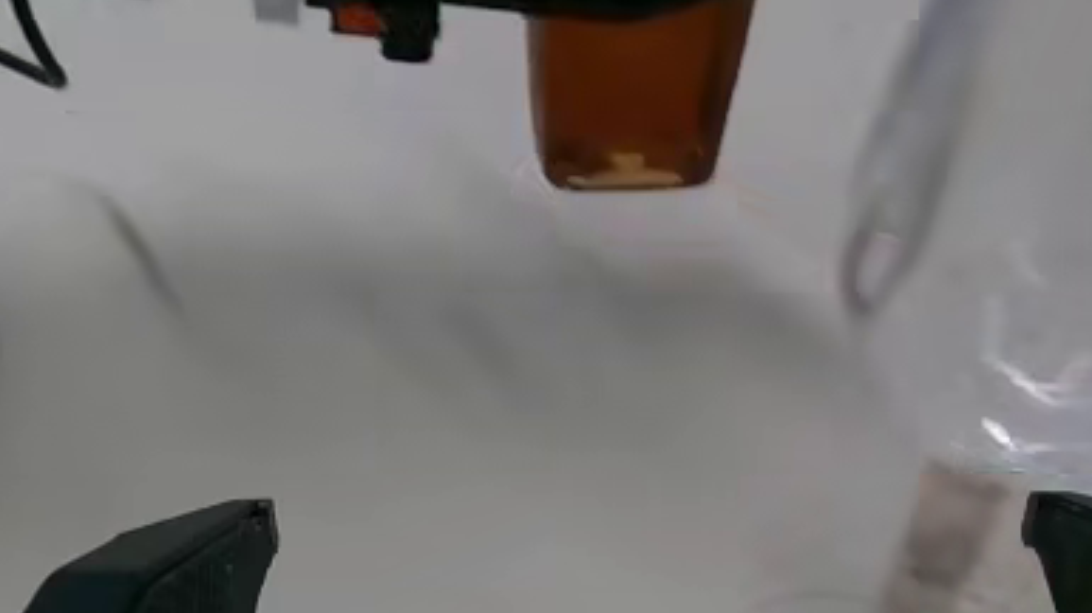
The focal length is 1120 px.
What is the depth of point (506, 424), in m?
0.313
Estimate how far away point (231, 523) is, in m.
0.094
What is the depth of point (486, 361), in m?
0.334
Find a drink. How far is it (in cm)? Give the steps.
Position in the image: (642, 123)
Opposite edges: (535, 103), (735, 81)
Apparent span = √((735 − 535)² + (103 − 81)²) = 201 px
Actual span ≈ 5.6 cm
Depth = focal length × actual span ÷ apparent span = 1120 × 5.6 ÷ 201 = 31.2 cm
